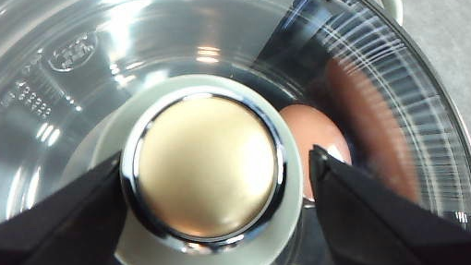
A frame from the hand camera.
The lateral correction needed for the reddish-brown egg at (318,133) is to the right.
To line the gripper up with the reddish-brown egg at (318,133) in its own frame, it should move 6 cm right and 4 cm down.
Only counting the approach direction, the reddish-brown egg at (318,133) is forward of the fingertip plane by 10 cm.
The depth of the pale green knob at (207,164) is 12 cm.
